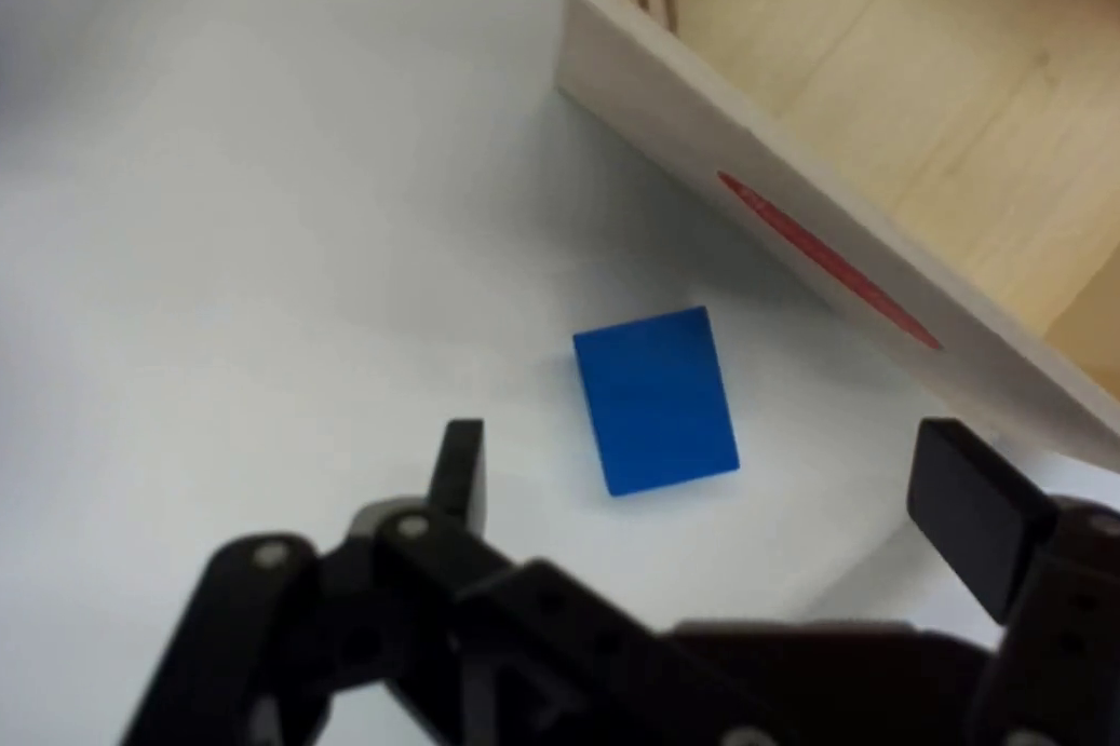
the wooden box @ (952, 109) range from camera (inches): 7.1
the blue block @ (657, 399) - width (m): 0.030
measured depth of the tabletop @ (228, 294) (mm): 183
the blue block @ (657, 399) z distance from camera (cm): 17.2
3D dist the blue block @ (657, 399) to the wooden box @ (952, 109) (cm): 9.5
